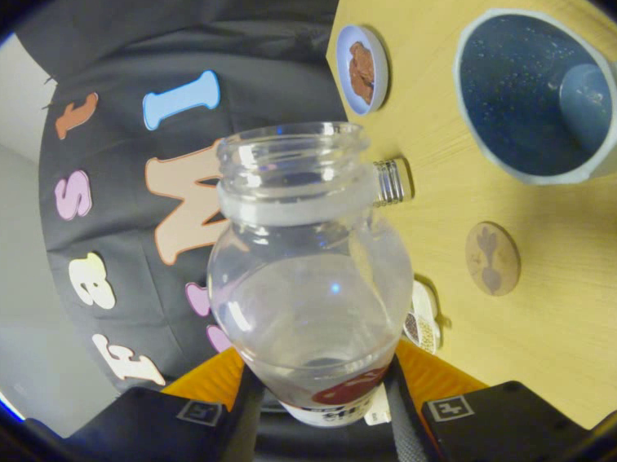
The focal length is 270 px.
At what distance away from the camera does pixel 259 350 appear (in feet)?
0.242

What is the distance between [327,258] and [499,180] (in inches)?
8.43

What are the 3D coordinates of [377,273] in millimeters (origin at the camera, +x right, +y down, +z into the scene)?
(20, 14, 74)

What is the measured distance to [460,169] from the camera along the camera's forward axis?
0.804 ft

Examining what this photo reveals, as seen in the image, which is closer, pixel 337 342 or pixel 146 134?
pixel 337 342

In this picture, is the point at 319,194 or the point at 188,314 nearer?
the point at 319,194

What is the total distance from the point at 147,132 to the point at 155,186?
0.220 meters

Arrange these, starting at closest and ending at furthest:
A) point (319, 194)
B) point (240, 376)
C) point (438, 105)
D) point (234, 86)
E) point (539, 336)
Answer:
1. point (319, 194)
2. point (240, 376)
3. point (539, 336)
4. point (438, 105)
5. point (234, 86)

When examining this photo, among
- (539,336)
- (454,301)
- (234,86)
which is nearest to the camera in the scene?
(539,336)

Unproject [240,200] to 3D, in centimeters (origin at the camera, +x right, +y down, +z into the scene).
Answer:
(-1.8, -0.9, 6.8)

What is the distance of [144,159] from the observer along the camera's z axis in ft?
2.298

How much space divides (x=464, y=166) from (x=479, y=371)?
0.321 m

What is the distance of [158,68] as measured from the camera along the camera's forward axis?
67.7 cm

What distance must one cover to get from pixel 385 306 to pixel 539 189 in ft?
0.600

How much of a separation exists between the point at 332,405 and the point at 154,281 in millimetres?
802

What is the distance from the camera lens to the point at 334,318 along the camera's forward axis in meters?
0.070

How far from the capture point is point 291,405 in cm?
9.8

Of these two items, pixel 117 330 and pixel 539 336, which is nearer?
pixel 539 336

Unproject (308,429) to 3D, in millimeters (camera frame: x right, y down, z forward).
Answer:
(-19, 733, 628)

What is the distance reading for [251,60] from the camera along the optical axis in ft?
2.229

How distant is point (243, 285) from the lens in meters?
0.072

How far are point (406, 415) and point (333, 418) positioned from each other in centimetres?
5.5

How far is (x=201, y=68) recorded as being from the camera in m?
0.683
